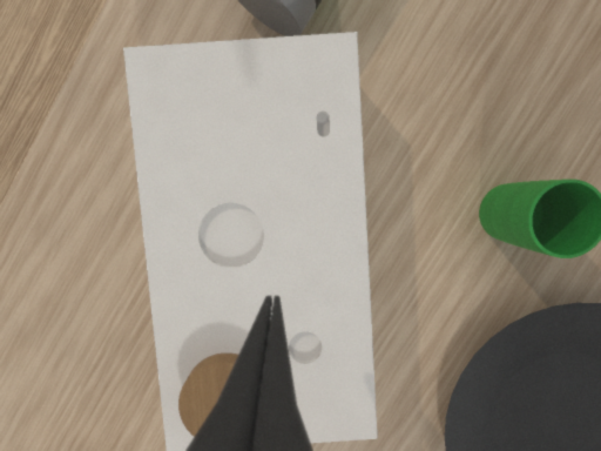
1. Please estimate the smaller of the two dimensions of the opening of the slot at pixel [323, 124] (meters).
0.006
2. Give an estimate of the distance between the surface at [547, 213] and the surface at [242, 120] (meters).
0.187
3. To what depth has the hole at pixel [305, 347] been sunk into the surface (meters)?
0.003
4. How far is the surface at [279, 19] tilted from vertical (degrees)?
0
